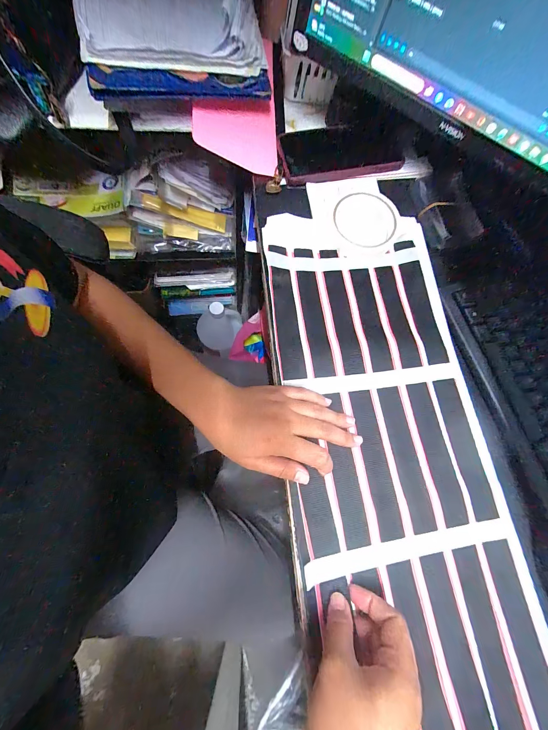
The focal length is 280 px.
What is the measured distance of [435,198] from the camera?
36.8cm

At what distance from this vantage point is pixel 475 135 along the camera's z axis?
31.8 centimetres

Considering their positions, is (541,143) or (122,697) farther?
(122,697)

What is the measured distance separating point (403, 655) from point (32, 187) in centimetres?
82.3

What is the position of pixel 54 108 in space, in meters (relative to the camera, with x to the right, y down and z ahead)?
(-0.287, -0.336, 0.365)

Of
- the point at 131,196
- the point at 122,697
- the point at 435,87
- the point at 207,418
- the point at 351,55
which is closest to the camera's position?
the point at 207,418

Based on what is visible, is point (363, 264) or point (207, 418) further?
point (363, 264)

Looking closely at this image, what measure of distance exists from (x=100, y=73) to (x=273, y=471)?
491 mm

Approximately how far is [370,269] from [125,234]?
1.769 feet

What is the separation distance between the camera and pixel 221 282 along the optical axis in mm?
808

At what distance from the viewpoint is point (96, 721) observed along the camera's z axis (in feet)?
2.150

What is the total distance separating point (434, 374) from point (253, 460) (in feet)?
0.748

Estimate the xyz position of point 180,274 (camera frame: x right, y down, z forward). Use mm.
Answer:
(-261, -252, 778)

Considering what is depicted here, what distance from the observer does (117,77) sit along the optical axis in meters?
0.333

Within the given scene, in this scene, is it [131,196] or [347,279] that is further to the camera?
[131,196]

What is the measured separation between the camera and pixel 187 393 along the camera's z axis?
10.94 inches

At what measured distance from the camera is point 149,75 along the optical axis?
0.324 m

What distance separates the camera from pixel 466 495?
293 mm

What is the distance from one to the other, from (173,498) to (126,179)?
22.78 inches

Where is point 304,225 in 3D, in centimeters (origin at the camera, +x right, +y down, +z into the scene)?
(3.8, -17.4, 34.9)

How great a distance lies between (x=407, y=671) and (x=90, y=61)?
64.7 cm

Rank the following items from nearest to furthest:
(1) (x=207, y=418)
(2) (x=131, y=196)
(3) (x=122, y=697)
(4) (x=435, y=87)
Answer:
(1) (x=207, y=418) → (4) (x=435, y=87) → (2) (x=131, y=196) → (3) (x=122, y=697)

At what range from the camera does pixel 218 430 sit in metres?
0.267
